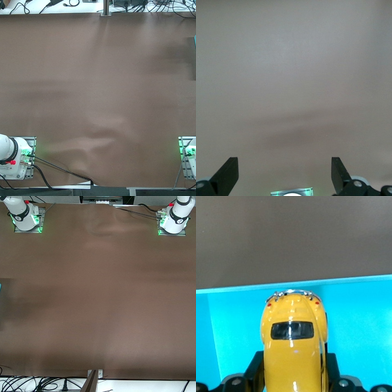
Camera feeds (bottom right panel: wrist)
which one is more distant the surface at x=257, y=267 or the yellow beetle car at pixel x=294, y=361
a: the surface at x=257, y=267
b: the yellow beetle car at pixel x=294, y=361
Answer: a
which one is more distant the surface at x=291, y=351 or the surface at x=332, y=223
a: the surface at x=332, y=223
b: the surface at x=291, y=351
Answer: a
which one is more distant the surface at x=311, y=216 or the surface at x=319, y=361
a: the surface at x=319, y=361
b: the surface at x=311, y=216
Answer: b
